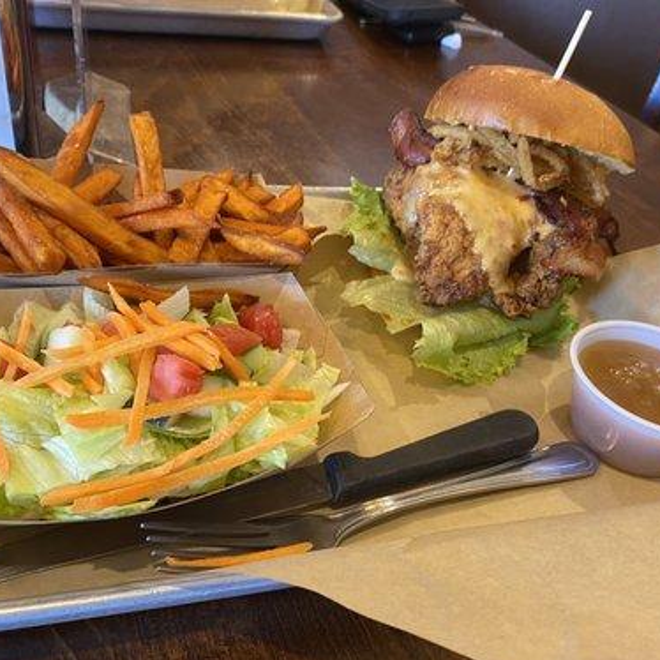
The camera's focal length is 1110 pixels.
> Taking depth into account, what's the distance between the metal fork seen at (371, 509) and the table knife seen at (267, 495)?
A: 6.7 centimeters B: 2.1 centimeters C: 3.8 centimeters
C
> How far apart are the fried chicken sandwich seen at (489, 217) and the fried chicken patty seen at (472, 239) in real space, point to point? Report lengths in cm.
1.3 centimeters
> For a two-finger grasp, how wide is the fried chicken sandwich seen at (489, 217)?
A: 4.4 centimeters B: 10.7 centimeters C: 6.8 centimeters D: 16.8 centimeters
B
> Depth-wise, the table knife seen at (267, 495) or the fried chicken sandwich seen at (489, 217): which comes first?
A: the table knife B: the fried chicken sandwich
A
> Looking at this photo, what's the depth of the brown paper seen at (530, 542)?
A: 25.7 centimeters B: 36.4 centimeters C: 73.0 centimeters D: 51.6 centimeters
B
